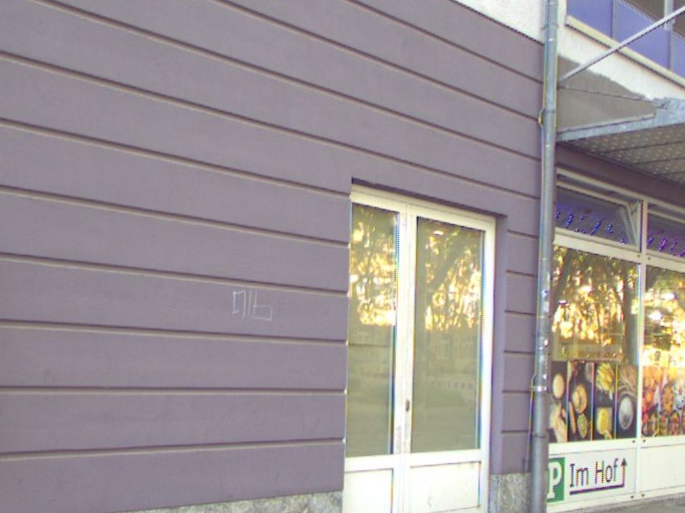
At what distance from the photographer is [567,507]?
8888mm

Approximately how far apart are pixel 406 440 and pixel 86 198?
3207mm

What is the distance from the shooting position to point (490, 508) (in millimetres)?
7956

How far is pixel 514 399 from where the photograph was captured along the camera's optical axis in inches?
319

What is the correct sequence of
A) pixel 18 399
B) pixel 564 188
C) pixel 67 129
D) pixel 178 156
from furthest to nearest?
1. pixel 564 188
2. pixel 178 156
3. pixel 67 129
4. pixel 18 399

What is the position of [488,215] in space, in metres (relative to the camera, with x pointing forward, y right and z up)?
(8.12, 1.13, 0.30)

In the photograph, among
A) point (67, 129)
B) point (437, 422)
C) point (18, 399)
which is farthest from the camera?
point (437, 422)

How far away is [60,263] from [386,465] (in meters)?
3.07

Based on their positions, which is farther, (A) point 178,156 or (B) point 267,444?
(B) point 267,444

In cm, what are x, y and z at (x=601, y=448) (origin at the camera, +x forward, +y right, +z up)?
(946, 241, -175)

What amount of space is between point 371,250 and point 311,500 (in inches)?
71.3

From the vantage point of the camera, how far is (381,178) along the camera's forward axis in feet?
22.9

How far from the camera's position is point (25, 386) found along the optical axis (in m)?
4.69

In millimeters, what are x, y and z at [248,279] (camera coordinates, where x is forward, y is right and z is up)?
(5901, -567, -134)

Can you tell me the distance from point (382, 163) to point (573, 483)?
3.76 m

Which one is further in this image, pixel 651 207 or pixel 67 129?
pixel 651 207

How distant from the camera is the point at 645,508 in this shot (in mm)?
9487

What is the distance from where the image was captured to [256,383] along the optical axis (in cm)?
592

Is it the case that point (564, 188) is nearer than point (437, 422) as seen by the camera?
No

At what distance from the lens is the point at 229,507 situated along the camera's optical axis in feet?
18.6

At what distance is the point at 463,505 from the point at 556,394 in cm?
166

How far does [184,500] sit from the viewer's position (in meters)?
5.41

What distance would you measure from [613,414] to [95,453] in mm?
6071
